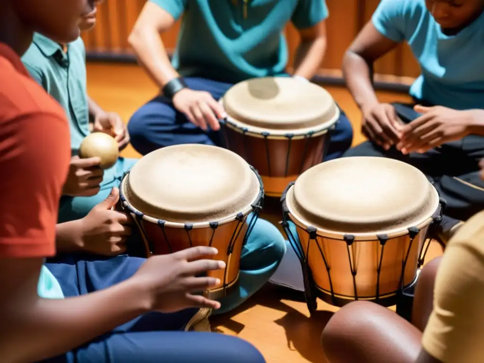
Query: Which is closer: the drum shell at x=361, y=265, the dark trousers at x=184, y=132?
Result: drum shell
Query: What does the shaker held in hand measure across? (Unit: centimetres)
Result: 8
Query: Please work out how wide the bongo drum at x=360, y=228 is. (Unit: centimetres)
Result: 28
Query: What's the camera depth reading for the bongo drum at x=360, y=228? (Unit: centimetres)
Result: 159
